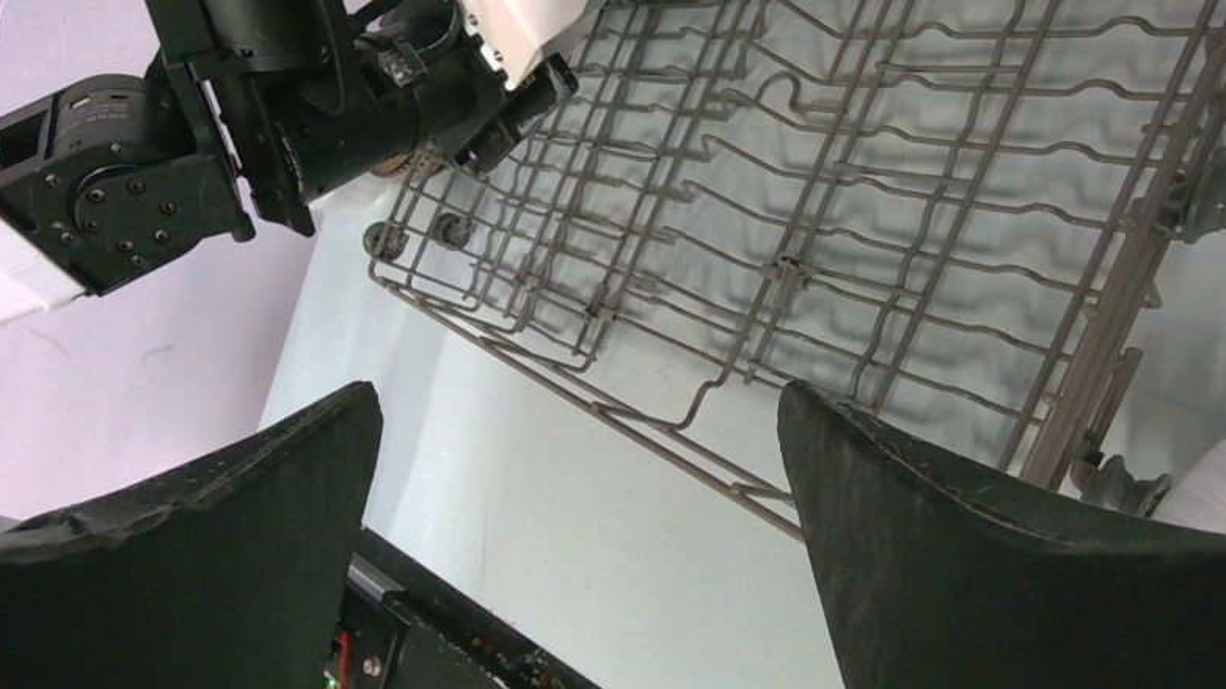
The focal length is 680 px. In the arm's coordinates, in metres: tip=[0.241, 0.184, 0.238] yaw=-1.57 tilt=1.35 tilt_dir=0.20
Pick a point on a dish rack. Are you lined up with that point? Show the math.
Dish rack: at (853, 192)
Where the gripper would land if lowered straight down: (919, 492)
Offset right in the picture: about -0.003 m
Offset up in the picture: about 0.157 m
Picture right, in the arm's axes = (cos(yaw), sin(yaw)) = (cos(-1.57), sin(-1.57)) = (0.001, -1.000)
Picture up, in the arm's axes = (-sin(yaw), cos(yaw)) = (1.000, 0.001)
Move = offset right * picture right + offset up * picture up = -0.003 * (0.001, -1.000) + 0.157 * (1.000, 0.001) = (0.157, 0.003) m
New position = tip + move = (0.241, 0.184) + (0.157, 0.003) = (0.398, 0.187) m
Distance to move = sqrt(0.157^2 + 0.003^2) = 0.157 m
Lined up (within 0.02 m)? 0.157 >= 0.02, so no
